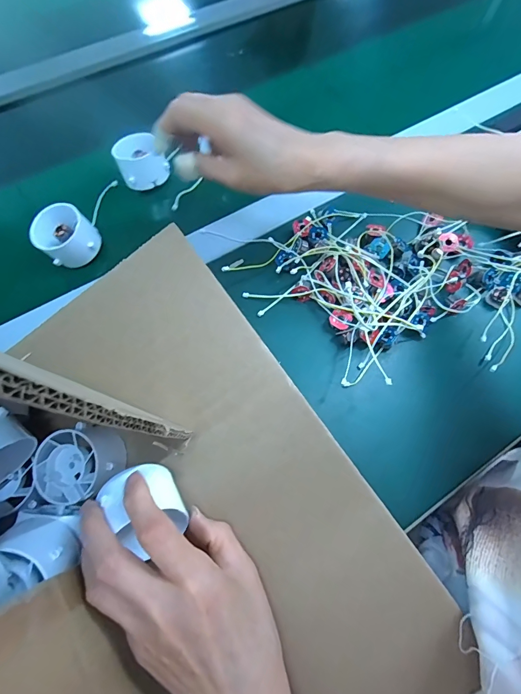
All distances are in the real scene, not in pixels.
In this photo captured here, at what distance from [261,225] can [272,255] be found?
1.64 inches

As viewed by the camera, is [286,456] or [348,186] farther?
[348,186]

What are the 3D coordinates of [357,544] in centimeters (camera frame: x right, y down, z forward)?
(6.2, 12.6, 22.6)

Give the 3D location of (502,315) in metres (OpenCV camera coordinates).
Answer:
(0.240, -0.032, 0.354)

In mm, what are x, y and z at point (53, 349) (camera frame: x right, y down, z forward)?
(-168, 2, 288)

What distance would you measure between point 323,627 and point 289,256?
294 mm

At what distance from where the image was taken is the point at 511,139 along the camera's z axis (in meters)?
0.253

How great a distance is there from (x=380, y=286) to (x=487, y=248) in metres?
0.144

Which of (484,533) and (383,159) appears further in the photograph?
(383,159)

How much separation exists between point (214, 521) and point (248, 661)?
0.074m

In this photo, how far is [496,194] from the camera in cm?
25.5

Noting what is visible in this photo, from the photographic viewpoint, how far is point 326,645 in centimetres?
21.9

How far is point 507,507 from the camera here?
23.8 cm

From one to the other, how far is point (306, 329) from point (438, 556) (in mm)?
215

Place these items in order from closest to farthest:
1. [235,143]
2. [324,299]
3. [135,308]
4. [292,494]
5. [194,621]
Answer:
[194,621], [292,494], [235,143], [135,308], [324,299]

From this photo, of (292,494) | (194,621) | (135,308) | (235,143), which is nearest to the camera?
(194,621)

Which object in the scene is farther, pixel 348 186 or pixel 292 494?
pixel 348 186

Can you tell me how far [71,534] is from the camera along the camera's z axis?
8.65 inches

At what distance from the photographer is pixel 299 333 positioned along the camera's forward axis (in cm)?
33.9

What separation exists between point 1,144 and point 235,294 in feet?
1.385

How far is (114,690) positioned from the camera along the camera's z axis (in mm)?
180

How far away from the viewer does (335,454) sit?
0.778 ft

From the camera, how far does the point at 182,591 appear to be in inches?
7.10
